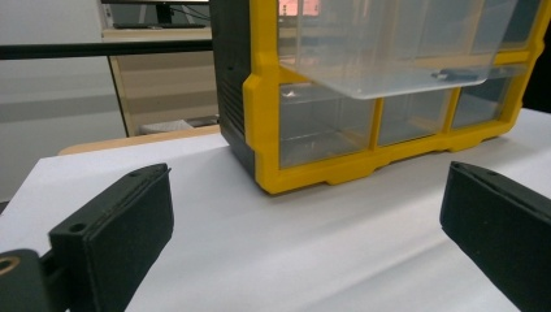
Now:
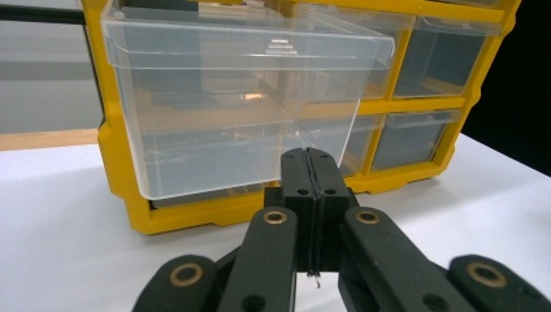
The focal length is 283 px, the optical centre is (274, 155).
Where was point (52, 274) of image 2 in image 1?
[203, 231]
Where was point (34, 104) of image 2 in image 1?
[64, 140]
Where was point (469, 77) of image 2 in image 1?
[532, 30]
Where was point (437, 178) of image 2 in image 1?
[506, 136]
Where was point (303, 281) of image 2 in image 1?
[435, 217]
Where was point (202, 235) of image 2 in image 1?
[320, 193]
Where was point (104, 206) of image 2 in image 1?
[215, 180]
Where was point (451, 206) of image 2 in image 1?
[533, 154]
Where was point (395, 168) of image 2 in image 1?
[469, 127]
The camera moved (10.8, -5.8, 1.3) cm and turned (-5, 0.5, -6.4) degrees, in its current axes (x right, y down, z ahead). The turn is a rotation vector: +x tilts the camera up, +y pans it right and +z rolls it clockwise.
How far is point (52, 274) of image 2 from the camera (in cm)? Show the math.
Same point in image 1: (203, 231)
Lens distortion: small
Corrected for the turn = (203, 231) rotated by (5, -0.5, 6.4) degrees = (195, 197)
Shift in x = 195 − 52 = 143 px
Pixels from centre = 195 − 274 = -79 px
Depth = (focal length × move right − pixels from centre × move ahead) / shift = (283 × 10.8 − (-79) × 1.3) / 143 = (3056.4 − (-102.7)) / 143 = 3159.1 / 143 = 22.1 cm
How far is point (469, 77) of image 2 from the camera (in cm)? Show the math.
Same point in image 1: (532, 30)
Lens distortion: small
Corrected for the turn = (532, 30) rotated by (5, -0.5, 6.4) degrees = (551, 31)
Shift in x = 551 − 469 = 82 px
Pixels from centre = 551 − 274 = 277 px
Depth = (focal length × move right − pixels from centre × move ahead) / shift = (283 × 10.8 − 277 × 1.3) / 82 = (3056.4 − 360.1) / 82 = 2696.3 / 82 = 32.9 cm
